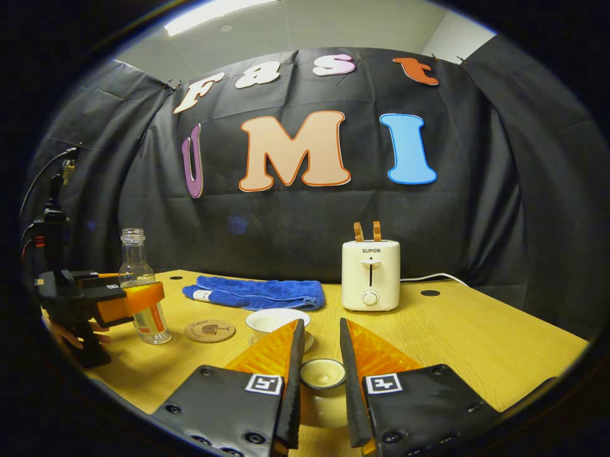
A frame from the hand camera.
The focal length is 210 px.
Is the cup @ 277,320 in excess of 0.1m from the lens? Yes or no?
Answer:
Yes.
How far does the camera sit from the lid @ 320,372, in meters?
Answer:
0.083
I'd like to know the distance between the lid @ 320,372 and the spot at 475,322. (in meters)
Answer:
0.352
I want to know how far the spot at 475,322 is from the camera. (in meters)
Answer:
0.233
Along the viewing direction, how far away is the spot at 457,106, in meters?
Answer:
0.486
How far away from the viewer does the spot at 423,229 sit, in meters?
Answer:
0.545
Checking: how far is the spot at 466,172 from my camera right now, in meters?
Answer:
0.488
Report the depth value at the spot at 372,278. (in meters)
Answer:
0.375
